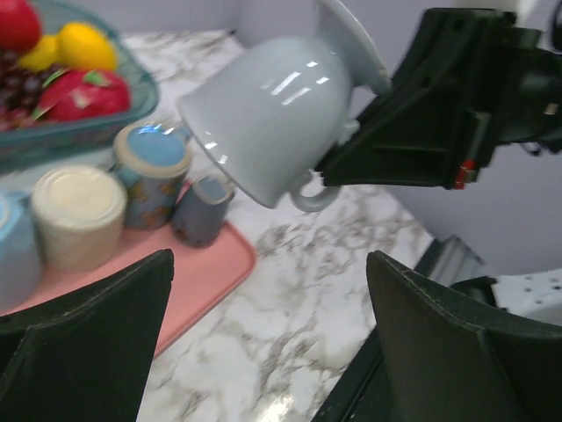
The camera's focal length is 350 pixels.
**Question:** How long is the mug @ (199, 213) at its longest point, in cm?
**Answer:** around 9.8 cm

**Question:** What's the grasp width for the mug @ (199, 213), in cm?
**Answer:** around 6.0 cm

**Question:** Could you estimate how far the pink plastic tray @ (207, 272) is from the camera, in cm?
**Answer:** around 45.2 cm

